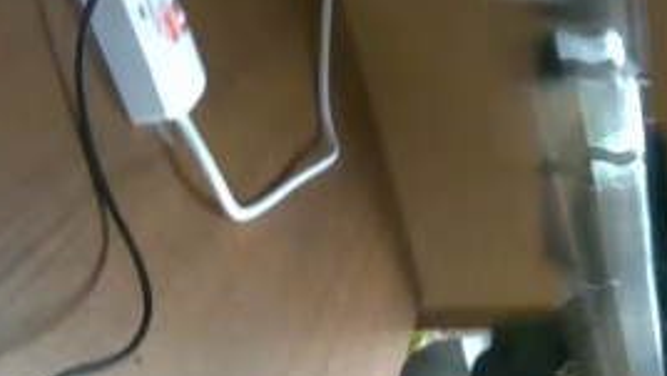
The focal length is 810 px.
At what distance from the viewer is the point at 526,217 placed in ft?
2.930

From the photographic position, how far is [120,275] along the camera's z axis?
0.440 m

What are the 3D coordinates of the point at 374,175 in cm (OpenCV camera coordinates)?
(4.5, -1.2, 86.5)

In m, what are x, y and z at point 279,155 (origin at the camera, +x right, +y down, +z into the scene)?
(-0.041, -0.024, 0.647)

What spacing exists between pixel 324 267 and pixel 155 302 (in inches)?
9.81

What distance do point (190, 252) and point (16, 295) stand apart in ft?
0.482

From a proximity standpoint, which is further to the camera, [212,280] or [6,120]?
[212,280]

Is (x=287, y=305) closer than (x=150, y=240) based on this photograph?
No

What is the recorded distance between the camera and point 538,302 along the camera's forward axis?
936 mm

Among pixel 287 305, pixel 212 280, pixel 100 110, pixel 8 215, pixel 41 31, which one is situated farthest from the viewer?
pixel 287 305

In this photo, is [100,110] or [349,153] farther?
[349,153]

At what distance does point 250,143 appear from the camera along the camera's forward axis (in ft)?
1.983

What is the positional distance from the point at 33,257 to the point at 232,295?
18.2cm

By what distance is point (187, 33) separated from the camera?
498mm

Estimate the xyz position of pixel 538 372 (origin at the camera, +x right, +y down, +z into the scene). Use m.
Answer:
(0.061, 0.054, 0.232)

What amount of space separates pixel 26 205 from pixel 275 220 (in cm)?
25.6

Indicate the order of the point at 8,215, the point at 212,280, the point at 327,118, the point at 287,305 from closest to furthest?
1. the point at 8,215
2. the point at 212,280
3. the point at 287,305
4. the point at 327,118

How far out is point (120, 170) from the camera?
0.454 meters

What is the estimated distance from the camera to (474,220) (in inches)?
36.13

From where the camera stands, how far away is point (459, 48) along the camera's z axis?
0.830m

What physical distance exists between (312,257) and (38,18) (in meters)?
0.322

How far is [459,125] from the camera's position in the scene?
0.869 m

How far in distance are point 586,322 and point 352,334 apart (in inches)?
23.43
